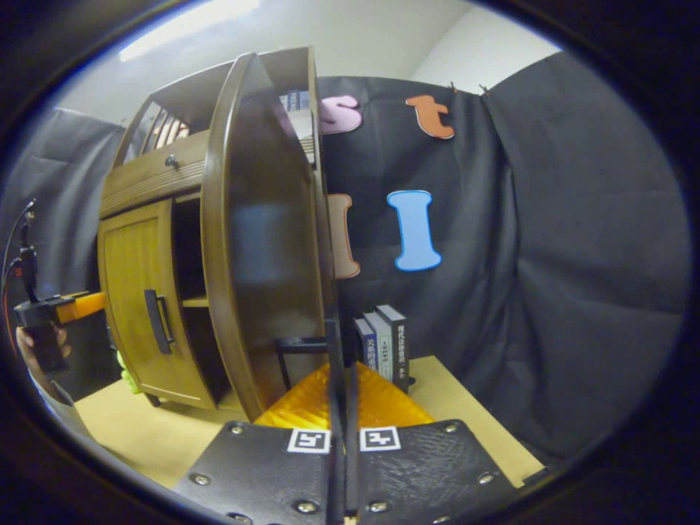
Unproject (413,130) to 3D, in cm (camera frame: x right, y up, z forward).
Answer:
(22.2, 51.7, 67.2)

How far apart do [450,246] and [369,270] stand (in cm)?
27.2

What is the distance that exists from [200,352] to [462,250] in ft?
2.48

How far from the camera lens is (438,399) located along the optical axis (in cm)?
44.6

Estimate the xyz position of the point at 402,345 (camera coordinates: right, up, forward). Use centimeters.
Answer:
(11.0, -19.6, 45.5)

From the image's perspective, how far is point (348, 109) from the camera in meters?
0.66

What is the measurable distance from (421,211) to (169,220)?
649 mm

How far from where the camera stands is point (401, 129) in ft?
2.20

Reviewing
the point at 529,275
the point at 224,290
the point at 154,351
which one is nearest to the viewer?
the point at 224,290

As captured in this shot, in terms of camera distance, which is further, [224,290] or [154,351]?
[154,351]

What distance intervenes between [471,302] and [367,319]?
1.241 feet

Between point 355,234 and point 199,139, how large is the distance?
502 mm

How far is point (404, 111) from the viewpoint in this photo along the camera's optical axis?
2.191 ft

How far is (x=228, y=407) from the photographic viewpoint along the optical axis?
0.34m

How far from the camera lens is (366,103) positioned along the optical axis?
2.168 ft

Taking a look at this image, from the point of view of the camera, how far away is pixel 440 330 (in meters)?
0.69

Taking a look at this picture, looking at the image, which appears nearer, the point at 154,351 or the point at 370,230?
the point at 154,351

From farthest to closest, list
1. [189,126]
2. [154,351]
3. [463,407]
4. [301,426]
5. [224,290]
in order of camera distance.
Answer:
[189,126] → [463,407] → [154,351] → [224,290] → [301,426]

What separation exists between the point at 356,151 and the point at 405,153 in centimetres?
16.2

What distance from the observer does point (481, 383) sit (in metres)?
0.72

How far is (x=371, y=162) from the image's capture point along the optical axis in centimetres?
67.2

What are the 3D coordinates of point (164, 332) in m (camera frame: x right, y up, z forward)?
(-0.304, -0.127, 0.279)

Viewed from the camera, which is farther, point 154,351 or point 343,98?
point 343,98
